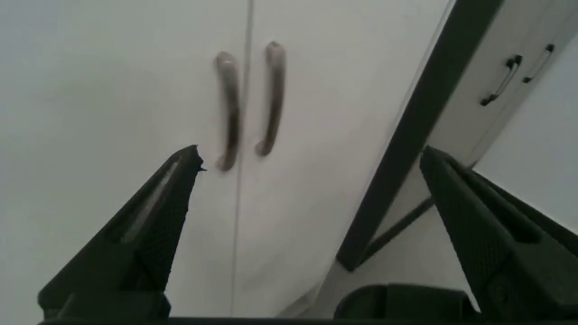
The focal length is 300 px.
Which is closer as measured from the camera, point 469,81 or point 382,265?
point 469,81

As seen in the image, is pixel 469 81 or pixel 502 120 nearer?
pixel 469 81

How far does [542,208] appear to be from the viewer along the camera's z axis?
1.01 metres

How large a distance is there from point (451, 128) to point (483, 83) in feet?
0.34

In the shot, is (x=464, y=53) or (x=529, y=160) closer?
(x=464, y=53)

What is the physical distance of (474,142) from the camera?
86.0 centimetres

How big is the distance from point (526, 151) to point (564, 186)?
0.498 feet

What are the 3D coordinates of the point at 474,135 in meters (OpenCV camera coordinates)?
(0.519, -0.088, 0.813)

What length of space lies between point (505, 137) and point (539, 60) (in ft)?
1.13

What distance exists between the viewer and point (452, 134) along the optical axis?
67.3cm

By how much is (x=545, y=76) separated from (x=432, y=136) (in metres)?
0.61

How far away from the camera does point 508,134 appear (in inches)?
39.73

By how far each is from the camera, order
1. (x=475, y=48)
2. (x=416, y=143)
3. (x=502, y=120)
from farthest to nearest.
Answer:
(x=502, y=120) → (x=416, y=143) → (x=475, y=48)

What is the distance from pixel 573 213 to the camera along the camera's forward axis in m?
0.96

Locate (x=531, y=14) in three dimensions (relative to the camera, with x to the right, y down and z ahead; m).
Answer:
(0.435, -0.272, 0.522)

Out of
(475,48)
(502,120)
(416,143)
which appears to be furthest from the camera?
(502,120)

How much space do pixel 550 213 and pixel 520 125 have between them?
12.63 inches

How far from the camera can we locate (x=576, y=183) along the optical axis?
0.92 meters

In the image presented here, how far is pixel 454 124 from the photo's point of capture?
635 mm

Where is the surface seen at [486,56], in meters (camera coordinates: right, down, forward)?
(0.348, -0.194, 0.512)

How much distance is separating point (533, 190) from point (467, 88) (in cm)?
72.6

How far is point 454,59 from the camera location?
48.2 centimetres

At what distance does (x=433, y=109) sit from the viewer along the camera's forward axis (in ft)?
1.78
